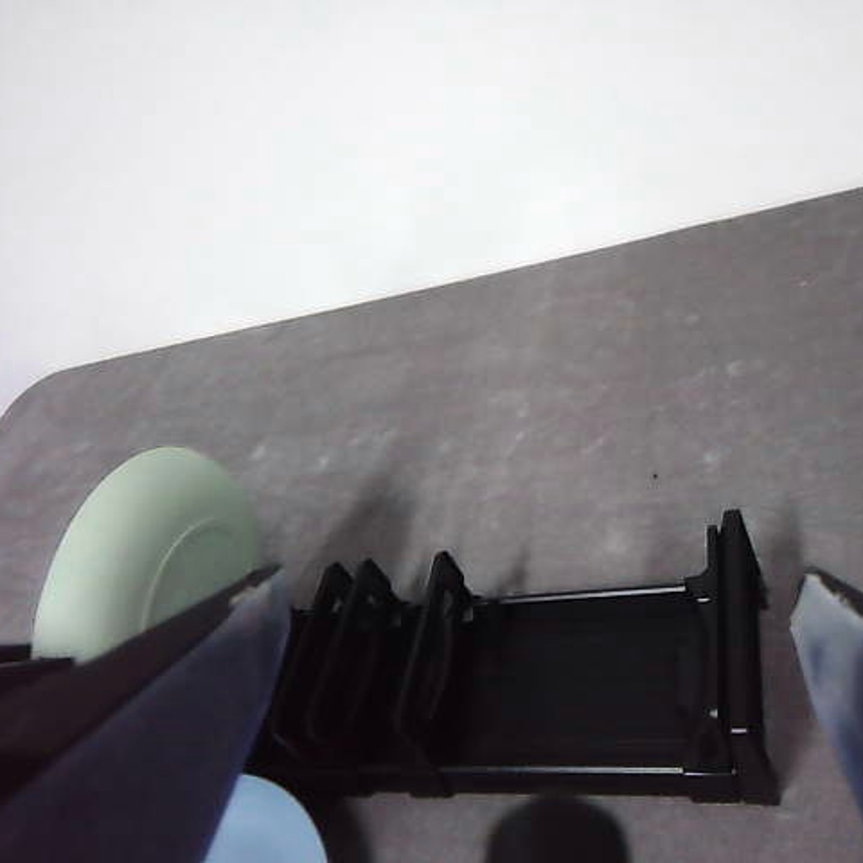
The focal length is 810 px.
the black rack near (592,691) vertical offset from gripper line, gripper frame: down: 23 cm
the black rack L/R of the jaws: right
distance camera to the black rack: 45 cm
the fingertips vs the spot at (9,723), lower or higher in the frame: higher
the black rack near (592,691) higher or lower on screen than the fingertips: lower
